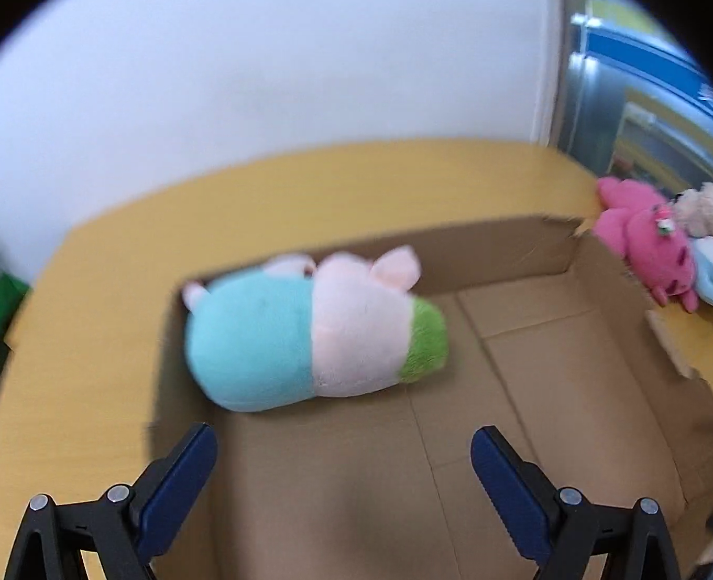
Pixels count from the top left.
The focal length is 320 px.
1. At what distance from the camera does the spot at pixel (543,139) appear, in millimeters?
Its depth is about 800 mm.
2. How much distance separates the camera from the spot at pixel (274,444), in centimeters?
It's roughly 21.4 cm from the lens.
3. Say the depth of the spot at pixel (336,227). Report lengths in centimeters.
The spot at pixel (336,227) sits about 43.2 cm away.
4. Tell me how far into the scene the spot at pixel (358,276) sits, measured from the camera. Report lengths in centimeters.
It's roughly 22.0 cm from the lens.
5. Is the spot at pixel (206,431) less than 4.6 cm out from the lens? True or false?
False
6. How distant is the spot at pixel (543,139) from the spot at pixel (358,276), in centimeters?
~94.3 cm
